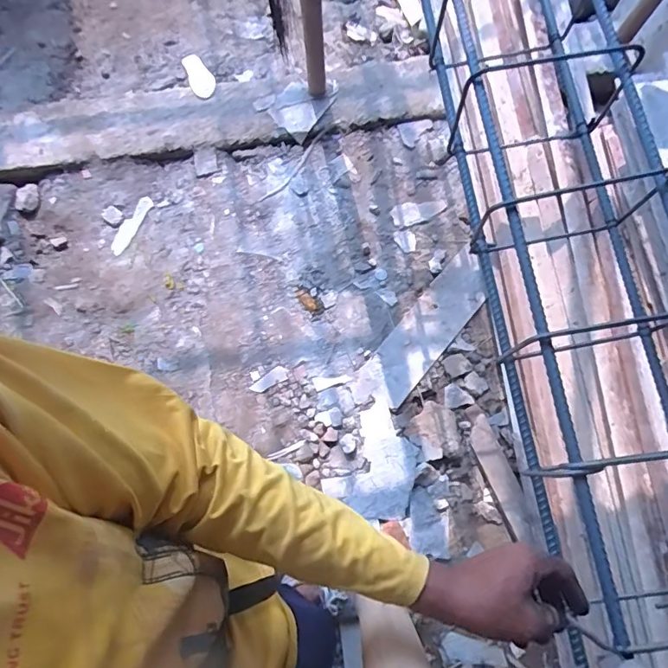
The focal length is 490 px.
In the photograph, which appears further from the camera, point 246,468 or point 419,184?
point 419,184

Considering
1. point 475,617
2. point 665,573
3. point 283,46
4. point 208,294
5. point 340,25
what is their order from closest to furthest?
point 475,617 < point 665,573 < point 208,294 < point 283,46 < point 340,25

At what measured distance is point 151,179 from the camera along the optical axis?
1.826 metres

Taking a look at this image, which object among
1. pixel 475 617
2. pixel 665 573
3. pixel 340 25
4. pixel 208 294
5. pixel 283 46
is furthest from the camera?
pixel 340 25

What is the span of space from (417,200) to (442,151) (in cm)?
18.6

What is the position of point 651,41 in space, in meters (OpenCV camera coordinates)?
(1.052, -0.969, 1.629)

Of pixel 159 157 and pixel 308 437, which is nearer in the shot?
pixel 308 437

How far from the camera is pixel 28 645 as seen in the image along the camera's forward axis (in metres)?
0.221

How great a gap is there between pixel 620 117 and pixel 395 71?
811mm

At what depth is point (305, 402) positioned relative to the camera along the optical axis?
5.194 ft

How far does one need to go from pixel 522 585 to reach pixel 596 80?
1874mm

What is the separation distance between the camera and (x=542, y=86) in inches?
64.76

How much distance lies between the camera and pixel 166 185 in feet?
5.966

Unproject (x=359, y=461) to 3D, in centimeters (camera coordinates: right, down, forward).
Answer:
(8.0, 40.0, 153.8)

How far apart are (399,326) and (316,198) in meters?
0.552

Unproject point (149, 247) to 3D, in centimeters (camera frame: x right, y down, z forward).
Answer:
(-67.2, -31.6, 178.7)

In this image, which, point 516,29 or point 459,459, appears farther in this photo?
point 516,29

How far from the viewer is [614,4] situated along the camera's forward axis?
1.881 metres

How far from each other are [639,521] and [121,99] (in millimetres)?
2338

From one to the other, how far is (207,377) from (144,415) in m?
1.266

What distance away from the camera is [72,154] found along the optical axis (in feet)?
6.137

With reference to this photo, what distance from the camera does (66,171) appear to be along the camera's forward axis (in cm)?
190.8

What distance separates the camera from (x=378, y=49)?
2023 millimetres
